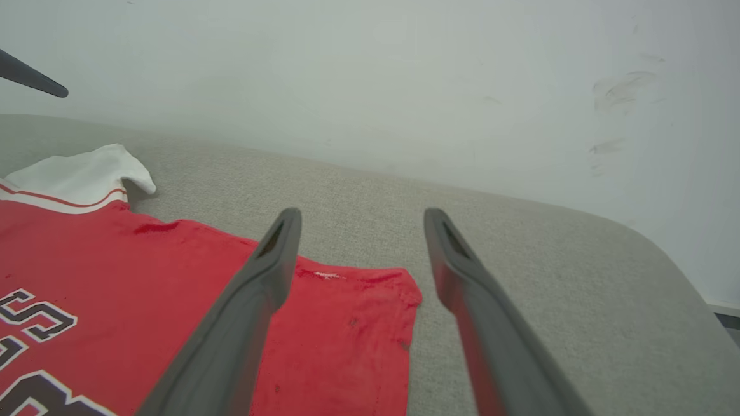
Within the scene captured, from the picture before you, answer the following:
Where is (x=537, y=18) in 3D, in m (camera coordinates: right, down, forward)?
(0.239, -0.271, 0.433)

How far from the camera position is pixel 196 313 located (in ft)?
0.70

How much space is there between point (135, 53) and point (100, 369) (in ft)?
2.11

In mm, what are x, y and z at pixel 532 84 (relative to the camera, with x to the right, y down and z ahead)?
(254, -195, 484)

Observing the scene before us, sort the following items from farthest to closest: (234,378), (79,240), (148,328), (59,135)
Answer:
(59,135), (79,240), (148,328), (234,378)

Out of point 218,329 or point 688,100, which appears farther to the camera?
point 688,100

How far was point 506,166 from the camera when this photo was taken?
568 millimetres

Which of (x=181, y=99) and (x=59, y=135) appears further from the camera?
(x=181, y=99)

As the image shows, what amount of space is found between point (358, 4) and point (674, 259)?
762 millimetres

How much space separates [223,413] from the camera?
5.4 centimetres

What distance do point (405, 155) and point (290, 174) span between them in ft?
0.91

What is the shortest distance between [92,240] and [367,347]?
0.25 m

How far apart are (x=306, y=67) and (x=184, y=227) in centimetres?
37.3

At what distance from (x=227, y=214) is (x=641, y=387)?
360 millimetres

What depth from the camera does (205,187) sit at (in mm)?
337

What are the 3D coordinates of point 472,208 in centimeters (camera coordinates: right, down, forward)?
(11.8, -0.1, 36.6)

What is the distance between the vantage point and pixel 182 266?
0.24 metres

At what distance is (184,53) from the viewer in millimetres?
557

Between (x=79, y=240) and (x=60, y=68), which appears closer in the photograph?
(x=79, y=240)

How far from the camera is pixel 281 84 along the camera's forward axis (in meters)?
0.56

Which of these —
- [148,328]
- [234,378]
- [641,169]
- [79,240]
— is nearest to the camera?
[234,378]

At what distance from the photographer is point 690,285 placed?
313 millimetres

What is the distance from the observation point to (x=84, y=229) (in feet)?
0.87
